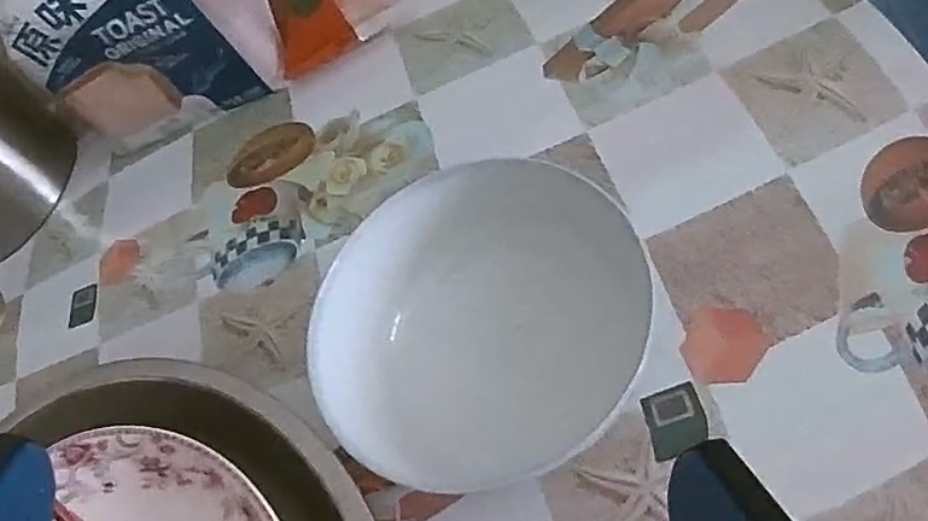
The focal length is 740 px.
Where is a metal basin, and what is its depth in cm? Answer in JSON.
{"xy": [304, 486], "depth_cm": 21.8}
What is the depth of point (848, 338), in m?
0.21
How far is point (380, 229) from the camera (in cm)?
26.4
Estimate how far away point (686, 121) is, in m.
0.29
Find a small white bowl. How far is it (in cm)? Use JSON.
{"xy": [478, 328], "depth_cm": 25.7}
